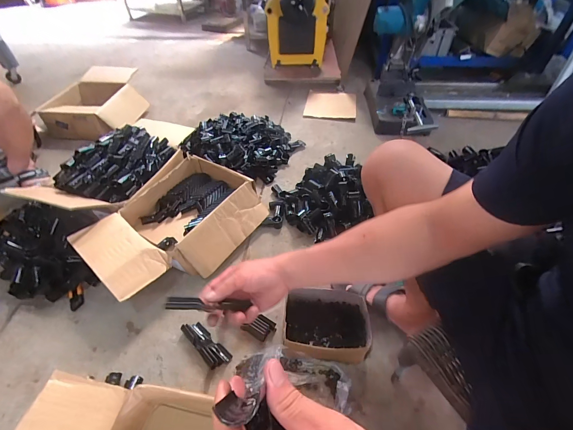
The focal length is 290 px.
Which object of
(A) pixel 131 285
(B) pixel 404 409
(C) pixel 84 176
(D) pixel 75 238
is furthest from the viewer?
(C) pixel 84 176

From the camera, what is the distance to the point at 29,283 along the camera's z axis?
2.591 ft

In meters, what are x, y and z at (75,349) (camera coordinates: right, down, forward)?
(-0.532, 0.339, 0.725)

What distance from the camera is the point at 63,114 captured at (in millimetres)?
1390

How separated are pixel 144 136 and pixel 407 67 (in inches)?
56.09

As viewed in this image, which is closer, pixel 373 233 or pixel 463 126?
pixel 373 233

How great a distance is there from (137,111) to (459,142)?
5.655 feet

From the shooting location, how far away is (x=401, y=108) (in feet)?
4.46

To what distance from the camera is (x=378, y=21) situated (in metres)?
1.42

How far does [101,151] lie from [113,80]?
97.3 cm

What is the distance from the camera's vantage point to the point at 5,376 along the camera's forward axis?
27.26 inches

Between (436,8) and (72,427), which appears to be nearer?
(72,427)

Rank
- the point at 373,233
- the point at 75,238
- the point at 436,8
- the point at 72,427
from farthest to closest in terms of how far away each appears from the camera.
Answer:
the point at 436,8 > the point at 75,238 > the point at 72,427 > the point at 373,233

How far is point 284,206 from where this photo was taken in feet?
3.27

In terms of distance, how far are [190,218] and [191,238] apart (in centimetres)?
17.0

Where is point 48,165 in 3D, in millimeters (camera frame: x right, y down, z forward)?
(-1171, -242, 1409)

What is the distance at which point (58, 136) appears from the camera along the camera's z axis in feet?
4.76

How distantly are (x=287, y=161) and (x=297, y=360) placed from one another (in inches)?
30.24

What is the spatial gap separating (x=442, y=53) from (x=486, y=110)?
0.50m

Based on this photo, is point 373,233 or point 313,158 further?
point 313,158

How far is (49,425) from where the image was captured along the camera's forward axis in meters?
0.47

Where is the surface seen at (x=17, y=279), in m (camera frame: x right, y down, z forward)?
(-0.748, 0.179, 0.797)

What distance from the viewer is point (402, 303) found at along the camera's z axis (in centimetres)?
68.3
